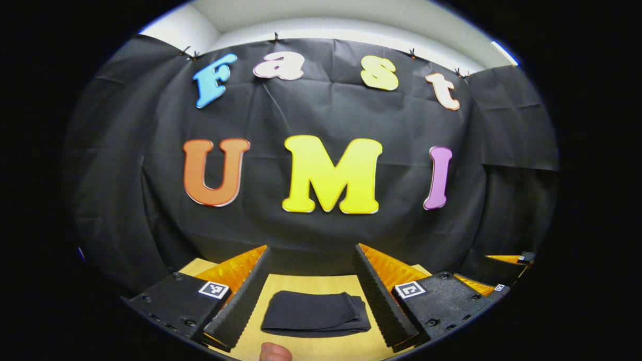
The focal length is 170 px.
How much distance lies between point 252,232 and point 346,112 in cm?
56.7

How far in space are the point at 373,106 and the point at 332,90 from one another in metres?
0.158

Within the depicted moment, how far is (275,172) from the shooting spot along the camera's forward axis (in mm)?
526

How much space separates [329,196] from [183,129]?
647 mm

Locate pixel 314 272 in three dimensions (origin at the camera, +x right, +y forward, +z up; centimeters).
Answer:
(-2.2, 57.3, -41.5)

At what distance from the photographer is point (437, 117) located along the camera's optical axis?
54.4cm

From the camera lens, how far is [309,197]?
0.535m

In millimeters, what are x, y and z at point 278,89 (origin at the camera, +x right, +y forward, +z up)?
(-143, 492, 361)

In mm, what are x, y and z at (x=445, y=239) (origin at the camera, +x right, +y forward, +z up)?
(629, 630, -332)

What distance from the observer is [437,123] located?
1.796ft

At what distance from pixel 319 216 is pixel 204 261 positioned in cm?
58.7

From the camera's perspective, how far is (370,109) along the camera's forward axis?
1.690 feet

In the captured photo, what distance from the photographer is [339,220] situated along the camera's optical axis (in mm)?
544

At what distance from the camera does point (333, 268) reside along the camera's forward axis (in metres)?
0.580

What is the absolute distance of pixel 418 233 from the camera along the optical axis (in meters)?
0.596

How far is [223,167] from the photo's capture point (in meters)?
0.518

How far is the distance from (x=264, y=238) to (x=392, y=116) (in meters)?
0.668

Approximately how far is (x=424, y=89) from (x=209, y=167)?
0.927 metres
